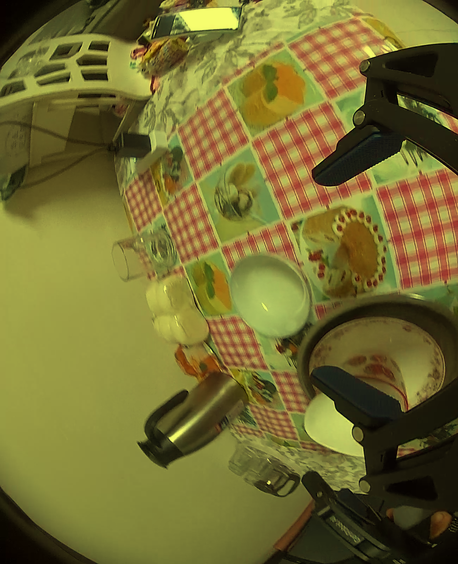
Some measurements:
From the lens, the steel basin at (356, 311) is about 0.202m away.
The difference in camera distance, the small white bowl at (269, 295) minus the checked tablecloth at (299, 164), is 0.069m.
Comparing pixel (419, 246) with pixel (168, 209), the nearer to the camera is pixel (419, 246).
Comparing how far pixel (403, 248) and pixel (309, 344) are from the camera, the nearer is pixel (403, 248).
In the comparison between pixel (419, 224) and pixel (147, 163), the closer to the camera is pixel (419, 224).
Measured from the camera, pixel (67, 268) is 0.407m away.
